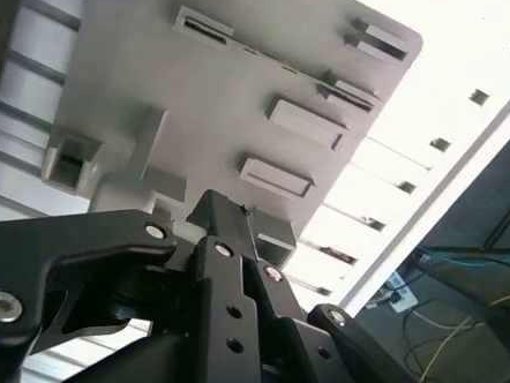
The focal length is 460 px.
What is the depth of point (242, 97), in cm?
32.4
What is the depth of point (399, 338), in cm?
149.3
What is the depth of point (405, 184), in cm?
36.8
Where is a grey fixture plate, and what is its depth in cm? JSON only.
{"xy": [136, 65], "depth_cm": 31.8}
